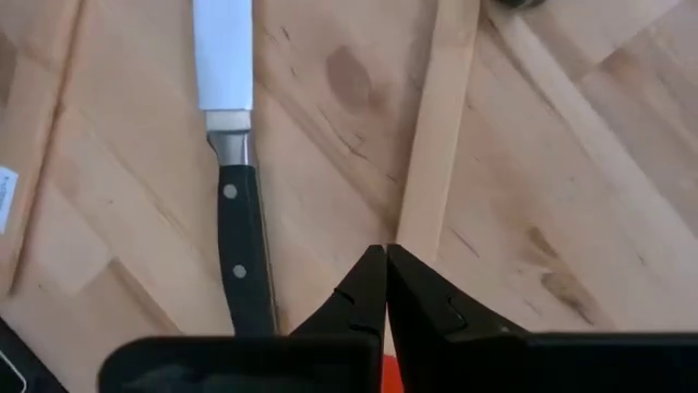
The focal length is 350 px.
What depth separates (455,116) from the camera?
14.4 cm

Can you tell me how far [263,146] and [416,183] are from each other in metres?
0.071

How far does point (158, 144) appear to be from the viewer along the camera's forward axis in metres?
0.171

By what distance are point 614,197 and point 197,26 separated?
18.5 cm

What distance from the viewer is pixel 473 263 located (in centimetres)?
15.6

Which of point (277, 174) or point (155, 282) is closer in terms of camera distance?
point (277, 174)

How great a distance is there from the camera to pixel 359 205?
160mm

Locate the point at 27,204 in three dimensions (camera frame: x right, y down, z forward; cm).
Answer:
(-18.1, 0.5, 19.2)

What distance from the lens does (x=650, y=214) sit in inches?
5.49

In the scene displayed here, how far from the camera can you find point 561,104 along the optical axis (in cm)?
13.7

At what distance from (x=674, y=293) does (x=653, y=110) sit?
0.247ft

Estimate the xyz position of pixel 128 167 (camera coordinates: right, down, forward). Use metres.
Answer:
(-0.115, -0.014, 0.177)

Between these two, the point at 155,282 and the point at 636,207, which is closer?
the point at 636,207

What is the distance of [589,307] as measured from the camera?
0.151m

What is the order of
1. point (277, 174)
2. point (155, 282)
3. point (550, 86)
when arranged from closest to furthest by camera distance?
point (550, 86)
point (277, 174)
point (155, 282)

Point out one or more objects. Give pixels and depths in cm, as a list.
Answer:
- black-handled knife (242, 251): 15.8 cm

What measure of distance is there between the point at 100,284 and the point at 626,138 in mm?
264

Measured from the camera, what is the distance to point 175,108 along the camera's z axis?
166 mm
